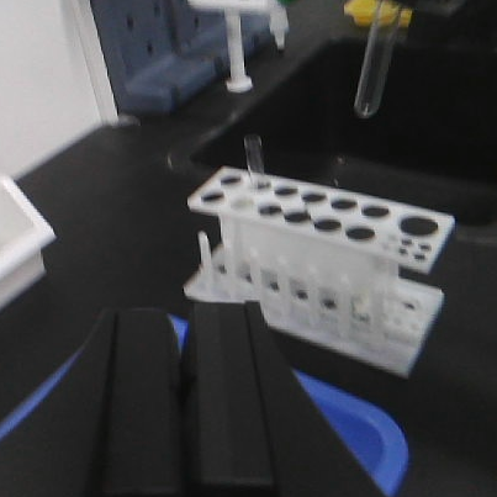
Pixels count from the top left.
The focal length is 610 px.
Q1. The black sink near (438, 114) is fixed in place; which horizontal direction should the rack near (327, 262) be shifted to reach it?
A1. right

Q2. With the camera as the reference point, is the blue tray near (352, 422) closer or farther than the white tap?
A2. closer

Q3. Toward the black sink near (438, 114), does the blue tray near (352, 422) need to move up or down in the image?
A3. up

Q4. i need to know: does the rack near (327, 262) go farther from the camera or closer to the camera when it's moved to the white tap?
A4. farther

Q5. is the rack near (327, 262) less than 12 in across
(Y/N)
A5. Y

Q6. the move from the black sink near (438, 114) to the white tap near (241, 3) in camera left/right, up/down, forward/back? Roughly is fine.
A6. left by 15 in / up by 4 in / back by 10 in

